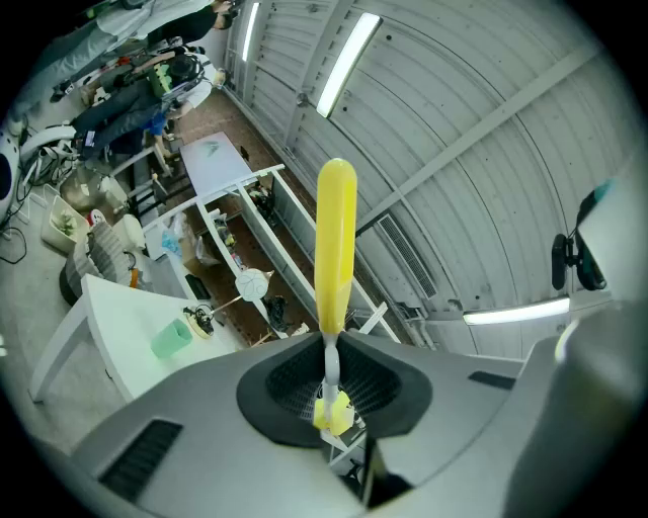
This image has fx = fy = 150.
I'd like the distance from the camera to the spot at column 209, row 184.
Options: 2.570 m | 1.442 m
1.442 m
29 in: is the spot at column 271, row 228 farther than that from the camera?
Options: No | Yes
Yes
